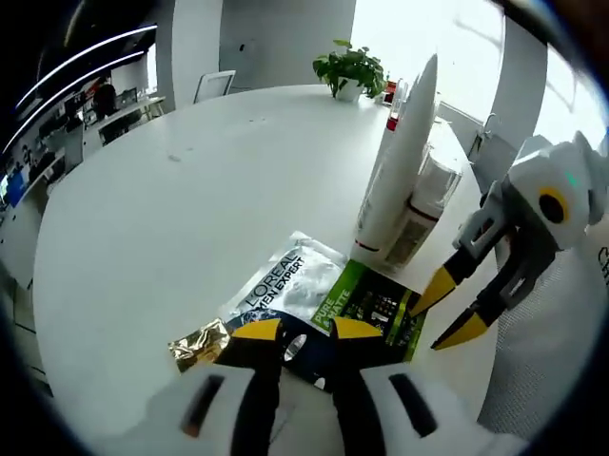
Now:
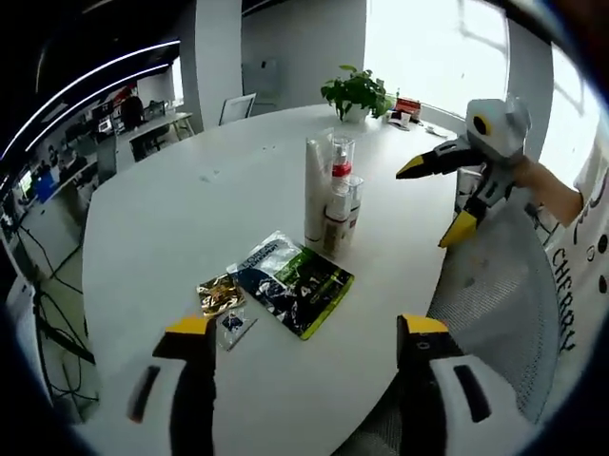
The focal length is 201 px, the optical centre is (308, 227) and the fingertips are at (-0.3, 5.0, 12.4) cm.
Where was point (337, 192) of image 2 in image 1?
[441, 166]
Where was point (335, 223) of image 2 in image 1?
[427, 221]
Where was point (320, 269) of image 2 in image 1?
[381, 295]
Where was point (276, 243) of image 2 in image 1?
[300, 256]
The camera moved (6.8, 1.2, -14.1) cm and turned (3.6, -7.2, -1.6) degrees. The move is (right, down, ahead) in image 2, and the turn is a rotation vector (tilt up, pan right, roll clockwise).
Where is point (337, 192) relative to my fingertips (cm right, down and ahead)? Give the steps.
Same point in image 1: (441, 166)
Lens distortion: too large to triangulate
Depth ≈ 24.0 cm
Right of the camera = (x - centre x) · depth / focal length = (337 - 308) · 24.0 / 201 = 3.5 cm
Down from the camera = (y - centre y) · depth / focal length = (192 - 227) · 24.0 / 201 = -4.2 cm
Offset = (right, down, depth) - fingertips = (3.5, -4.2, 24.0) - (-0.3, 5.0, 12.4) = (3.8, -9.2, 11.6) cm
Would the fingertips close on that exact spot? no
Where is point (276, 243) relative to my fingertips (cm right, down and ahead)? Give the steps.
Same point in image 1: (300, 256)
Lens distortion: small
With the camera's turn undone = (300, 256) rotated by (-3.6, 7.2, 1.6) degrees = (324, 269)
Parallax in x = 324 - 276 = 48 px
Pixels from centre = 324 - 308 = 16 px
Depth = (focal length · move right - pixels from centre · move ahead) / parallax = (201 · 6.8 - 16 · (-14.1)) / 48 = (1366.8 - (-225.6)) / 48 = 1592.4 / 48 = 33.2 cm
Right of the camera = (x - centre x) · depth / focal length = (276 - 308) · 33.2 / 201 = -5.3 cm
Down from the camera = (y - centre y) · depth / focal length = (243 - 227) · 33.2 / 201 = 2.6 cm
Offset = (right, down, depth) - fingertips = (-5.3, 2.6, 33.2) - (-0.3, 5.0, 12.4) = (-5.0, -2.4, 20.8) cm
Would the fingertips close on that exact spot? no
